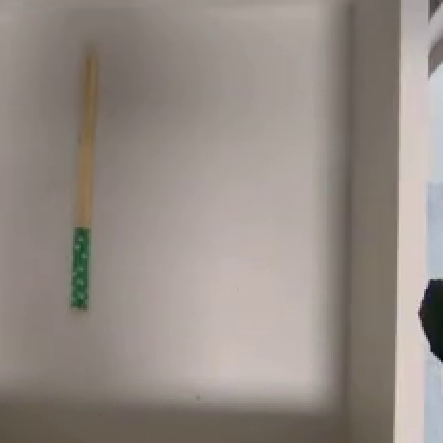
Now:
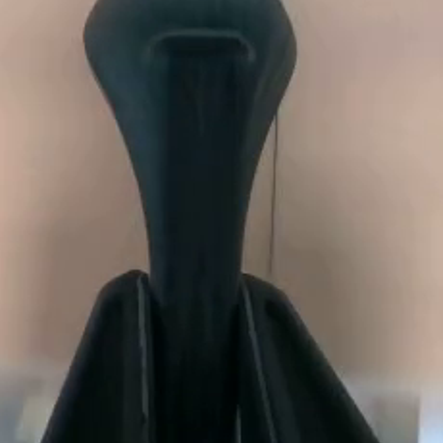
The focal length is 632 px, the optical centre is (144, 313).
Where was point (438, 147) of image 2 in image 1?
out of view
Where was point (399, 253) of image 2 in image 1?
out of view
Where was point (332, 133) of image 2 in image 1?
out of view
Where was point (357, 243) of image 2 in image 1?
out of view
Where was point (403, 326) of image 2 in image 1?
out of view
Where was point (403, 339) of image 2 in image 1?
out of view
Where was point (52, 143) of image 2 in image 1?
out of view
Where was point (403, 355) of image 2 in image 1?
out of view
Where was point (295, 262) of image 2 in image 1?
out of view
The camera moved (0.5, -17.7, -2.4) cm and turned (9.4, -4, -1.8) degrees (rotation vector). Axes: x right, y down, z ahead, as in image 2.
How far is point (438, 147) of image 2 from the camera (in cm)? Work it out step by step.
In image 1: out of view, so can't triangulate
Depth: about 19.8 cm
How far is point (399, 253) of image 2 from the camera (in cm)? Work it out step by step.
In image 1: out of view, so can't triangulate
Depth: about 19.2 cm
